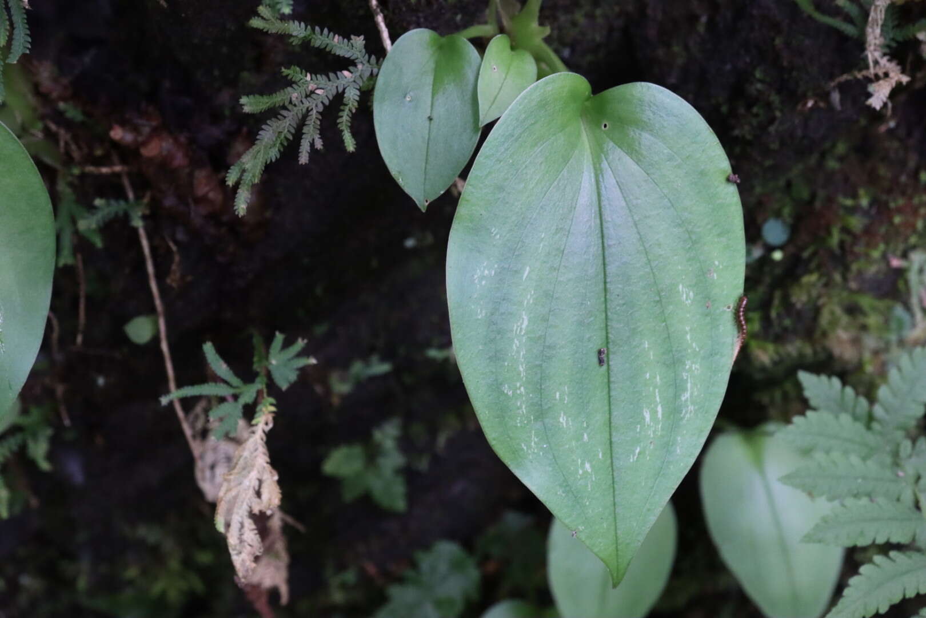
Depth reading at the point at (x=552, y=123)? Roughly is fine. Roughly 17cm.
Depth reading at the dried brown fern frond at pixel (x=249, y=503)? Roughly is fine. Roughly 20cm.
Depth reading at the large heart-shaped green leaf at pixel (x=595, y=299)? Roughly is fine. Roughly 17cm.
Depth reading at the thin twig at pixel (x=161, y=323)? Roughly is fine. Roughly 23cm.
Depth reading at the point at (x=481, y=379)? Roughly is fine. Roughly 17cm.
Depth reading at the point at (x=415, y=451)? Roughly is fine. Roughly 30cm.
